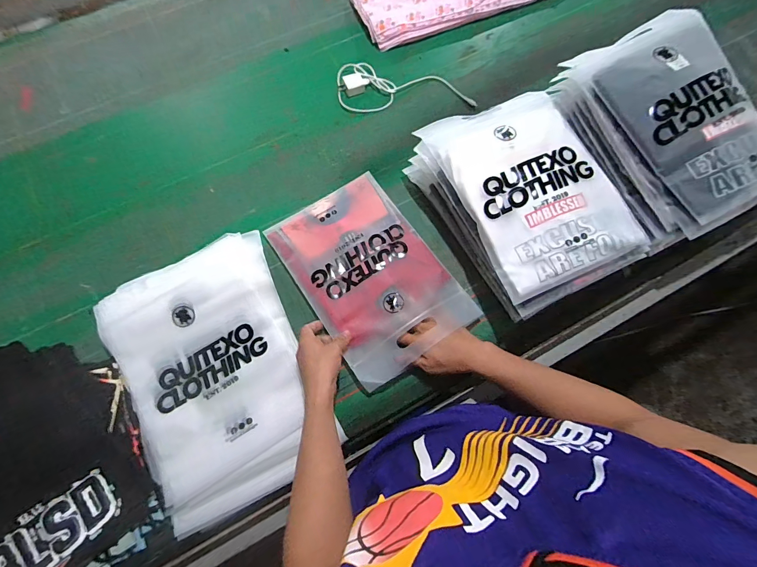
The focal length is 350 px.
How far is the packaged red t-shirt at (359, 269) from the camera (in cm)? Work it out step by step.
Edge pixels: (299, 211), (406, 370)
Physical span ≈ 35.1 cm
Span in the image = √((406 - 299)² + (370 - 211)²) = 192 px
Depth = focal length · physical span / span in the image = 350 · 35.1 / 192 = 64.0 cm
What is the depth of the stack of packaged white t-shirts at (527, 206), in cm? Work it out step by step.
Edge pixels: (447, 117), (577, 291)
Physical span ≈ 37.2 cm
Span in the image = √((577 - 447)² + (291 - 117)²) = 217 px
Depth = focal length · physical span / span in the image = 350 · 37.2 / 217 = 60.0 cm
